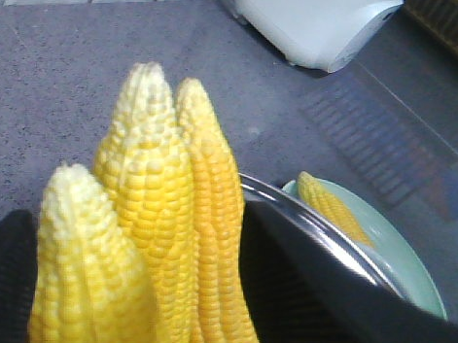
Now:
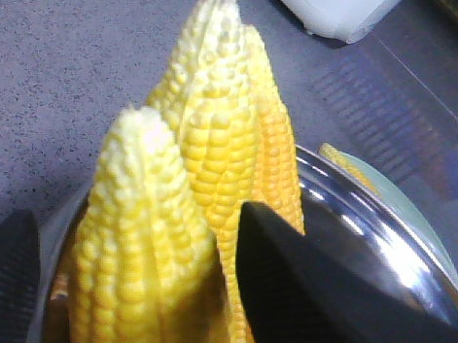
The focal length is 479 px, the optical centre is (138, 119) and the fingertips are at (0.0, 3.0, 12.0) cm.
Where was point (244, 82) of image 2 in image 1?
[173, 134]
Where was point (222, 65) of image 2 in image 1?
[152, 122]
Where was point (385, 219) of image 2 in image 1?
[332, 236]
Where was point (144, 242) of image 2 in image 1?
[78, 273]
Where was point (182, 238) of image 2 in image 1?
[110, 268]
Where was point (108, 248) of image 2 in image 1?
[51, 279]
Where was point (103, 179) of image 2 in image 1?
[44, 223]
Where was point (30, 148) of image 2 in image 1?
[19, 187]
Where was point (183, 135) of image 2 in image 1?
[124, 180]
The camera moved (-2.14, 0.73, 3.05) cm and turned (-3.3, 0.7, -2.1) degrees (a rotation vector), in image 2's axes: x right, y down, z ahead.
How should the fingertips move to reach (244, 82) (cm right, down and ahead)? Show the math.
Same point in image 1: (173, 134)
Lens distortion: small
Without the rotation = (173, 134) rotated by (3.3, -0.7, 2.1) degrees = (167, 108)
Disparity in x = 167 - 244 = -77 px
Pixels from centre = 167 - 138 = 29 px
Depth = (focal length × move right - pixels from centre × move ahead) / disparity = (479 × (-2.14) - 29 × 3.05) / (-77) = (-1025.06 - 88.45) / (-77) = -1113.51 / (-77) = 14.5 cm
Right of the camera = (x - centre x) × depth / focal length = (244 - 138) × 14.5 / 479 = 3.2 cm
Down from the camera = (y - centre y) × depth / focal length = (82 - 119) × 14.5 / 479 = -1.1 cm
Offset = (right, down, depth) - fingertips = (3.2, -1.1, 14.5) - (0.0, 3.0, 12.0) = (3.2, -4.1, 2.5) cm
Between the fingers? no
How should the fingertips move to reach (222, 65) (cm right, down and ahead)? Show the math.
Same point in image 1: (152, 122)
Lens distortion: small
Without the rotation = (152, 122) rotated by (3.3, -0.7, 2.1) degrees = (147, 95)
Disparity in x = 147 - 222 = -75 px
Pixels from centre = 147 - 138 = 9 px
Depth = (focal length × move right - pixels from centre × move ahead) / disparity = (479 × (-2.14) - 9 × 3.05) / (-75) = (-1025.06 - 27.45) / (-75) = -1052.51 / (-75) = 14.0 cm
Right of the camera = (x - centre x) × depth / focal length = (222 - 138) × 14.0 / 479 = 2.5 cm
Down from the camera = (y - centre y) × depth / focal length = (65 - 119) × 14.0 / 479 = -1.6 cm
Offset = (right, down, depth) - fingertips = (2.5, -1.6, 14.0) - (0.0, 3.0, 12.0) = (2.5, -4.6, 2.0) cm
Between the fingers? no
